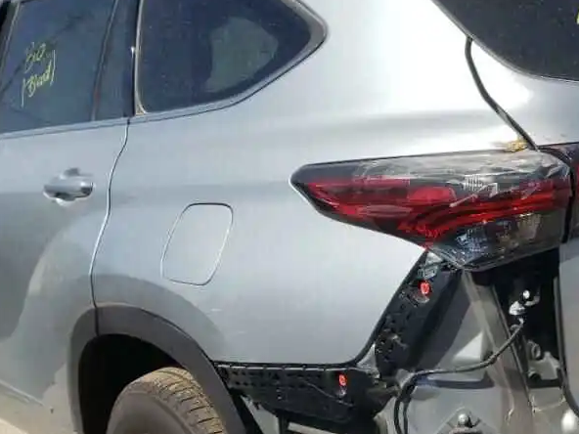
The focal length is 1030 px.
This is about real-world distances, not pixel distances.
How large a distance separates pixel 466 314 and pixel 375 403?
28cm

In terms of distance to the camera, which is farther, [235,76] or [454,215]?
[235,76]

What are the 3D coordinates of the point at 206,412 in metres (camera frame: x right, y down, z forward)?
(-0.20, 0.48, 2.52)

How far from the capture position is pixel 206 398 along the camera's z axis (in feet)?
8.28

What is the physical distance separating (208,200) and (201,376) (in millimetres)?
418

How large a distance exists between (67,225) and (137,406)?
590 millimetres

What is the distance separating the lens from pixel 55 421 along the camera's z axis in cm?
339

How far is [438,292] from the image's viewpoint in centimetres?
194

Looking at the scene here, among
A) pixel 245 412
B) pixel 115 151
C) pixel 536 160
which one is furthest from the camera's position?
pixel 115 151

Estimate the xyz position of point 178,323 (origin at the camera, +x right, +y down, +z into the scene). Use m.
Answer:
(-0.26, 0.25, 2.48)

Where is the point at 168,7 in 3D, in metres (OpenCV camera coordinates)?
(-0.33, -0.58, 2.92)

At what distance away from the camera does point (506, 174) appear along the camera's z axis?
190 centimetres

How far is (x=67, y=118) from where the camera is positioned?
10.7ft

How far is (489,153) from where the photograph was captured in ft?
6.39

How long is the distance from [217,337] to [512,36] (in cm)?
93

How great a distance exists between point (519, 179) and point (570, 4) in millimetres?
522

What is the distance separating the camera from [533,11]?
7.07 ft

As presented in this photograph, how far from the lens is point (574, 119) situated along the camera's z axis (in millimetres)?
1966

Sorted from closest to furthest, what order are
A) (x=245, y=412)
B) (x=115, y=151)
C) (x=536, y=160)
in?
(x=536, y=160), (x=245, y=412), (x=115, y=151)

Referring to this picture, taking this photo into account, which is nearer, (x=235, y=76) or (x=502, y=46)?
(x=502, y=46)

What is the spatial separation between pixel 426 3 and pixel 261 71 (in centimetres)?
49

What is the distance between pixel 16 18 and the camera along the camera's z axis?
3826 millimetres
